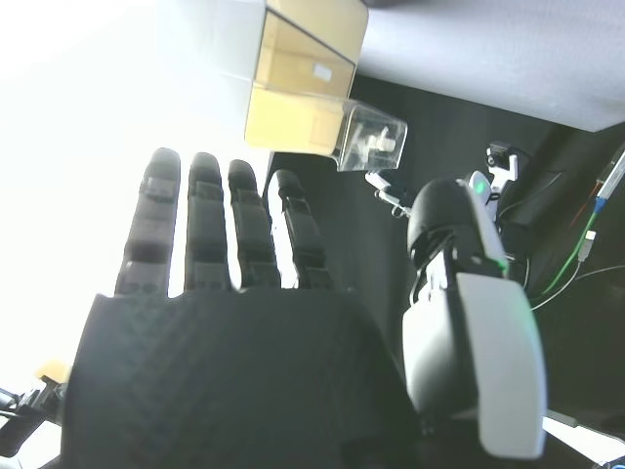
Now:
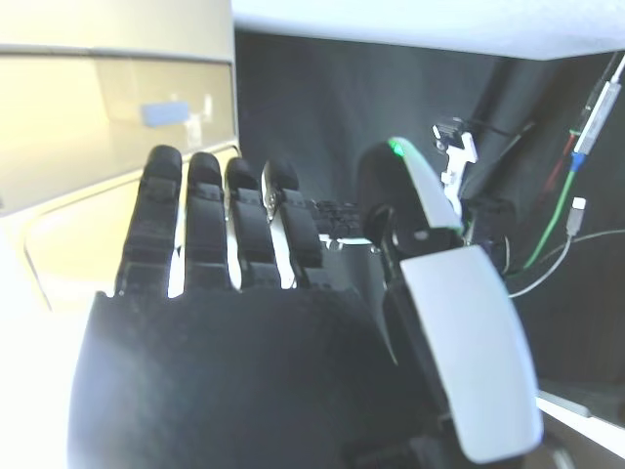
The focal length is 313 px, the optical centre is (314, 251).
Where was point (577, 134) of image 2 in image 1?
[601, 182]
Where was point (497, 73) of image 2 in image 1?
[552, 138]
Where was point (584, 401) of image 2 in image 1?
[575, 414]
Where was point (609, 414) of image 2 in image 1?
[594, 424]
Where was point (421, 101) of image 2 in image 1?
[483, 149]
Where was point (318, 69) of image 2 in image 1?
[403, 109]
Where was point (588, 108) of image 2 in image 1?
[612, 163]
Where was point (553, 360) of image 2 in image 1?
hidden
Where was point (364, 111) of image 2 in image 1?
[433, 149]
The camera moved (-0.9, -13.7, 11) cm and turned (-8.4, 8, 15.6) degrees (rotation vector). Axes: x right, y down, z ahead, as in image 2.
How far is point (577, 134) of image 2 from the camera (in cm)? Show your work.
Match in image 1: (601, 182)
Lens distortion: too large to triangulate
Estimated depth ≈ 38.3 cm
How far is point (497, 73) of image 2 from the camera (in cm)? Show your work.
Match in image 1: (552, 138)
Lens distortion: too large to triangulate
Estimated depth ≈ 57.3 cm
